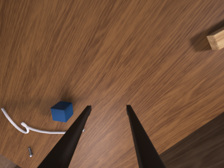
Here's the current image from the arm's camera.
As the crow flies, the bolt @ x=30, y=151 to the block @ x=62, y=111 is 214 mm.
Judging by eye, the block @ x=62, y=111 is 187 mm from the camera.
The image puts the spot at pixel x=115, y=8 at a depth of 143 mm.
